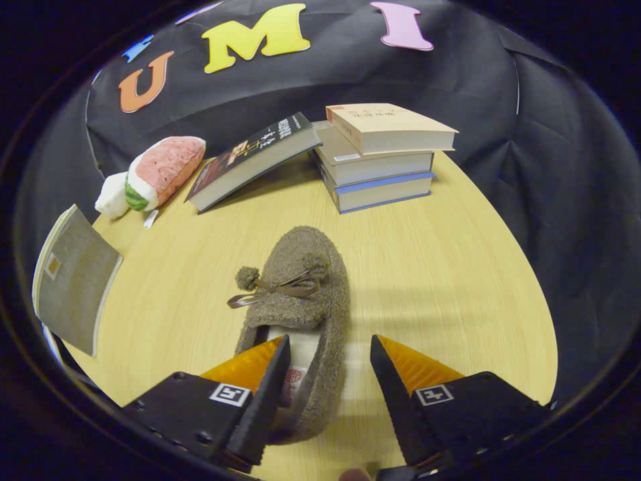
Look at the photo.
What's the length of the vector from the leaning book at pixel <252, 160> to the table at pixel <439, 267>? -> Estimated: 318 millimeters.
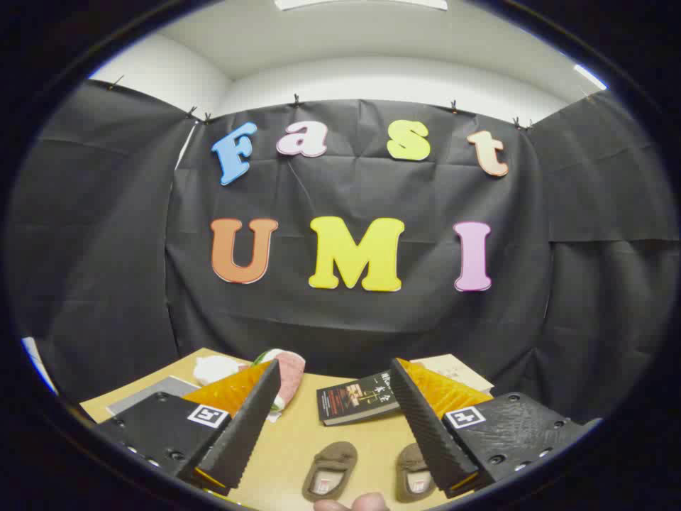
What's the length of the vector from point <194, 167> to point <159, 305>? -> Estimated: 848 millimeters.
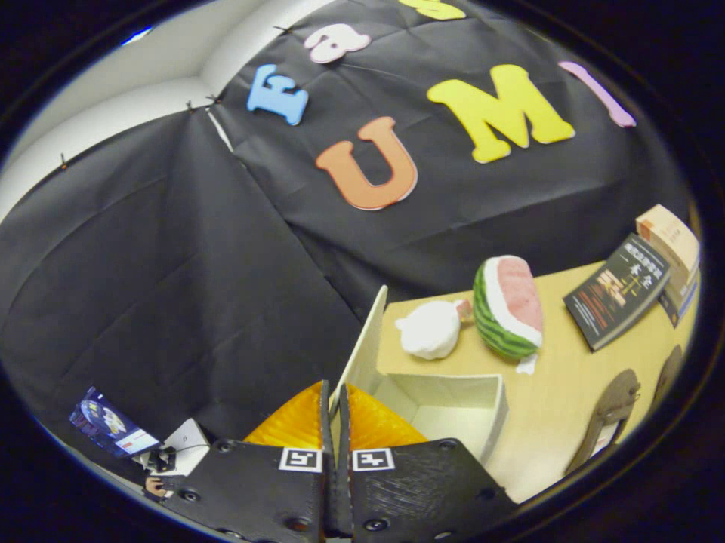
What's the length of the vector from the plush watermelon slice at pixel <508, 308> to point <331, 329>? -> Estimated: 781 millimeters.
